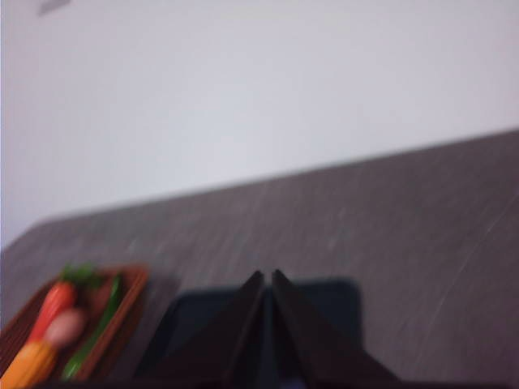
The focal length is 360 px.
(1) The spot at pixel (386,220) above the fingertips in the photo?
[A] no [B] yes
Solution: B
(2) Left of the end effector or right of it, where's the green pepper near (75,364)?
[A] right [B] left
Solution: B
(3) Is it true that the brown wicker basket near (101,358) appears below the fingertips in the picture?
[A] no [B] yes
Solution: B
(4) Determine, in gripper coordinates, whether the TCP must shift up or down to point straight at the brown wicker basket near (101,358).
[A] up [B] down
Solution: B
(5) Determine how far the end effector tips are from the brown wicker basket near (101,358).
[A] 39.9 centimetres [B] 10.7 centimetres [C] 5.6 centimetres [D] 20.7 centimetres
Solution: A
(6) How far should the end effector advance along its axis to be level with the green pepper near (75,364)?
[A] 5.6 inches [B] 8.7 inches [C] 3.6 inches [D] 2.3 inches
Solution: B
